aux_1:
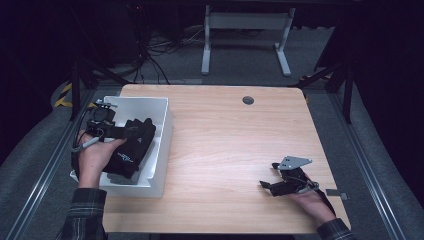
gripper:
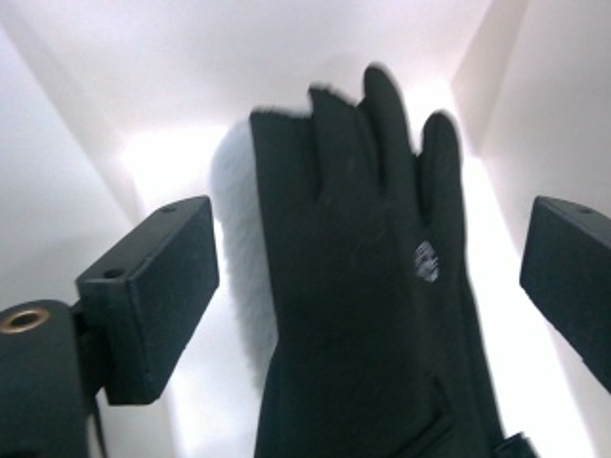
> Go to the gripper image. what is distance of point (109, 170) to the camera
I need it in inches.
The image puts point (109, 170) at a depth of 9.1 in.
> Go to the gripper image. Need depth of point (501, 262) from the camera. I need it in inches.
Point (501, 262) sits 9.1 in from the camera.
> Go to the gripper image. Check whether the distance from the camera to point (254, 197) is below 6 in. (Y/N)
N
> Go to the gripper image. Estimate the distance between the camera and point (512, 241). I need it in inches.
The depth of point (512, 241) is 9.2 in.
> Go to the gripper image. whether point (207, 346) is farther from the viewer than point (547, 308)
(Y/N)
Y
